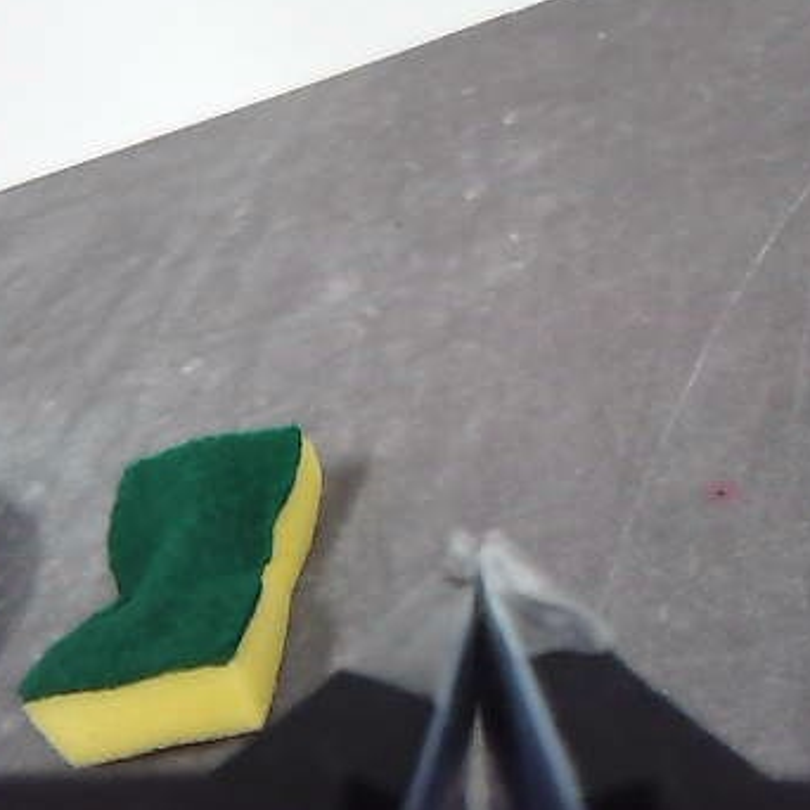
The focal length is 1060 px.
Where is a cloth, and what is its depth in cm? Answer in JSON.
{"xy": [190, 593], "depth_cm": 29.1}
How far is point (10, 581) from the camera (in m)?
0.391
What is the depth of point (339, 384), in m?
0.420
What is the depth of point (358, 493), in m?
0.358
